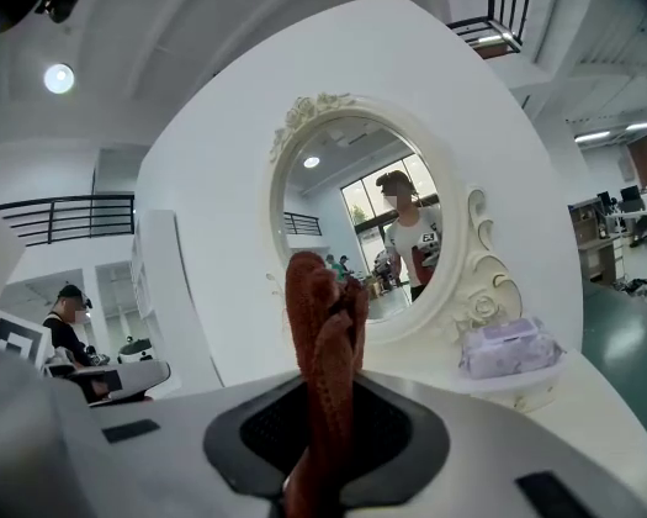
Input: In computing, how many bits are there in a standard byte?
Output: A standard byte has eight bits.
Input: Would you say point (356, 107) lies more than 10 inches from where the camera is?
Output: yes
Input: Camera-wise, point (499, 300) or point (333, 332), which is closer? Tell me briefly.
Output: Point (333, 332) is nearer.
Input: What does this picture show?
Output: A gripper holds a reddish-brown cloth up in front of an ornate white-framed oval mirror in a bright indoor space, with people visible in the mirror and in the background.
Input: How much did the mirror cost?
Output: Can't tell from the photo.
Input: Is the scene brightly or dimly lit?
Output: It is brightly lit.
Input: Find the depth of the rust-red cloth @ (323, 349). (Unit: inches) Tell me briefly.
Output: 3.4 inches from the camera.
